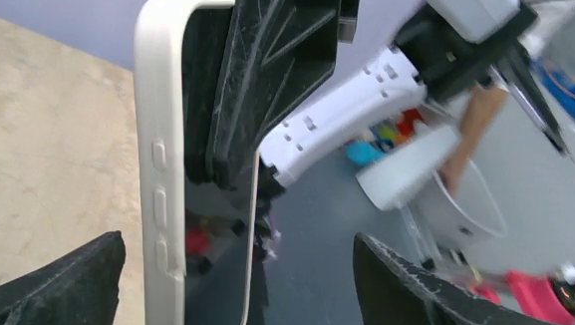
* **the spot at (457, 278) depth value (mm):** 865
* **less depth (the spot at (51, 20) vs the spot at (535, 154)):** spot at (51, 20)
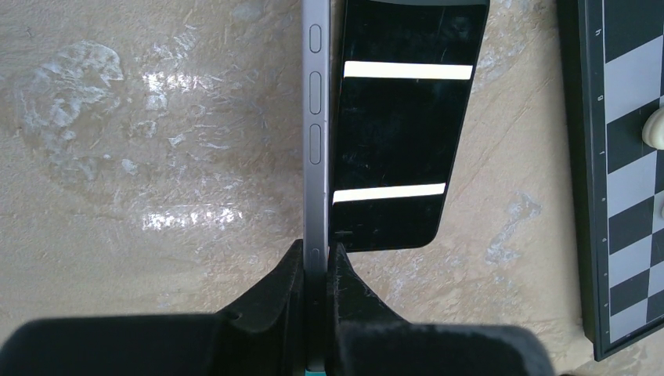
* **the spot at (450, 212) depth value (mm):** 215
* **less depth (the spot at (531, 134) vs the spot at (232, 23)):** spot at (232, 23)
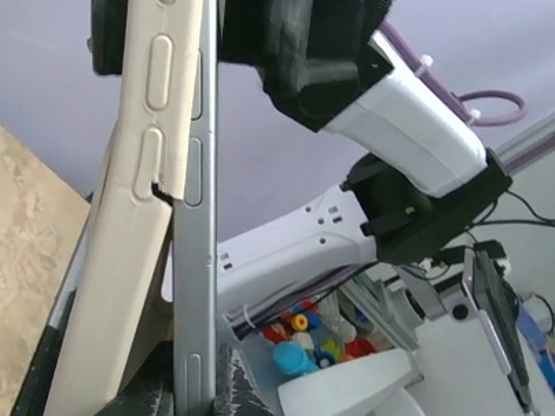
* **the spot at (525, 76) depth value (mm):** 754
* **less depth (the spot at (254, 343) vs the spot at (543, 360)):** spot at (254, 343)
